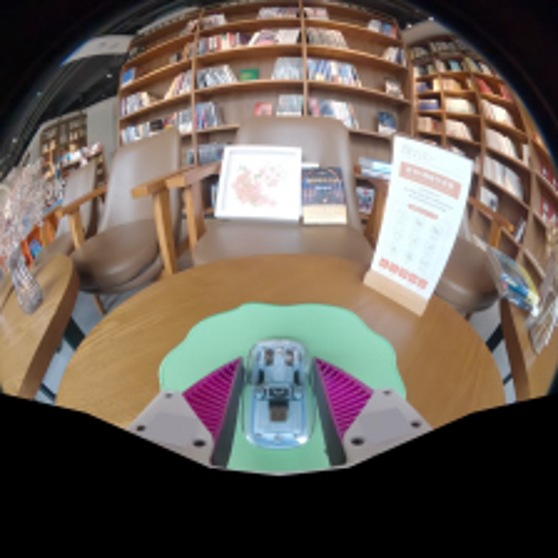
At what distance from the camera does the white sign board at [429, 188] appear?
Approximately 19.6 cm
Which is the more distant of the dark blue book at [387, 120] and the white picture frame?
The dark blue book
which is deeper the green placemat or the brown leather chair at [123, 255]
The brown leather chair
